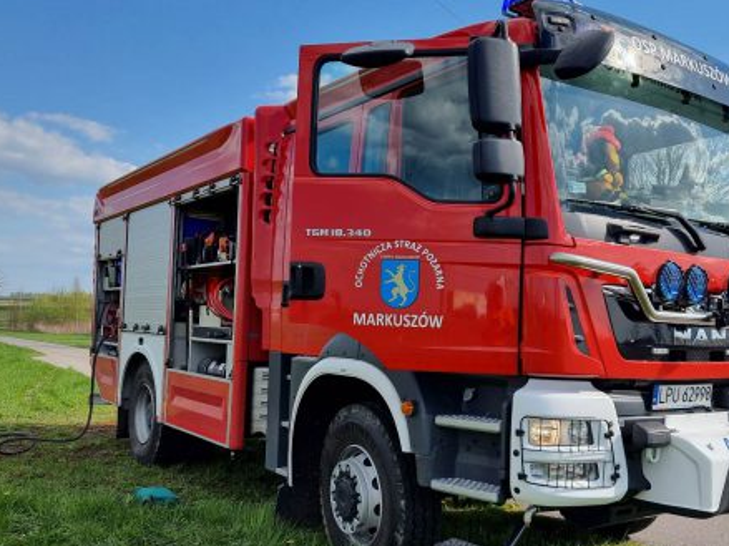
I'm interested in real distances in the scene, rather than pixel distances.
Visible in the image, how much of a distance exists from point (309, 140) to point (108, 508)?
113 inches

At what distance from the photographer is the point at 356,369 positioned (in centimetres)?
432

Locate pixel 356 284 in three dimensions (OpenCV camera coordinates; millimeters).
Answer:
(-44, 65, 4394)

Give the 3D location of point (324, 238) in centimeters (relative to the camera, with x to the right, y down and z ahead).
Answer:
(-22, -20, 458)

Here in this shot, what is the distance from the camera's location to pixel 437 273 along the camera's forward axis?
3960 millimetres

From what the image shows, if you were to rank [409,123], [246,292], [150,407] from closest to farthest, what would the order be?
1. [409,123]
2. [246,292]
3. [150,407]

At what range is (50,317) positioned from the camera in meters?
54.7

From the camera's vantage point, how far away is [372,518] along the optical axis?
4.33 m

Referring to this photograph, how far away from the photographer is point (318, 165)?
4.69 meters

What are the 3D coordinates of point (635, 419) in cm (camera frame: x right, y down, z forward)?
(126, 68, 362)

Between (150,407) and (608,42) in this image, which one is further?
(150,407)

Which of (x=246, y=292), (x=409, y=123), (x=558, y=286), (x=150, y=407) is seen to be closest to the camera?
(x=558, y=286)

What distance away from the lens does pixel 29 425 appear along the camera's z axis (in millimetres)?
10600

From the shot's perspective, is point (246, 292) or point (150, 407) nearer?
point (246, 292)

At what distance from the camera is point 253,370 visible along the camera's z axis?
19.1 feet

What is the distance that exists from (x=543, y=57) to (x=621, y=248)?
977mm

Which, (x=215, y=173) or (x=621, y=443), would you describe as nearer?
(x=621, y=443)

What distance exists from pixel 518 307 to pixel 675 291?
0.81m

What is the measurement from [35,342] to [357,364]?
4004cm

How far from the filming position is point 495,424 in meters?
3.65

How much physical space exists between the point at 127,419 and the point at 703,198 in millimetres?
6188

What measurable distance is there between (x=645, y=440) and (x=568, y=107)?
1.65 meters

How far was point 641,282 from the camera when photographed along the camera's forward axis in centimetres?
369
